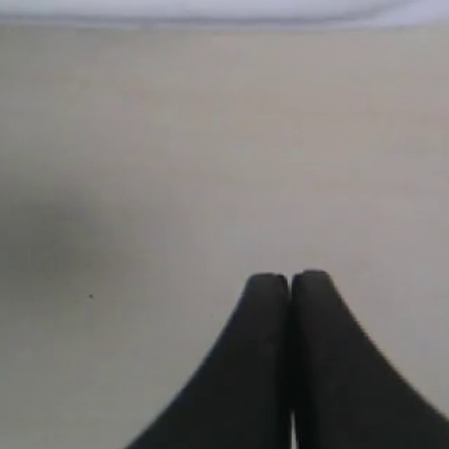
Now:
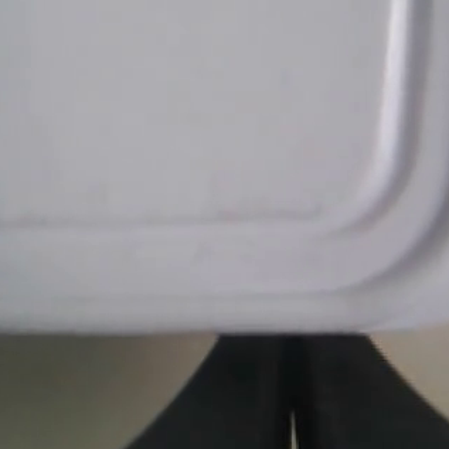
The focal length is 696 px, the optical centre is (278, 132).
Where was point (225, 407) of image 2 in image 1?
on the gripper
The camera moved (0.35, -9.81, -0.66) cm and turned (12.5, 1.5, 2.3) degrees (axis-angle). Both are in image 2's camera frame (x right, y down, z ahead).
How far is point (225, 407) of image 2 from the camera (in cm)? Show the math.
Same point in image 1: it moves with the camera, so can't triangulate
Depth by eye ≈ 7.7 cm
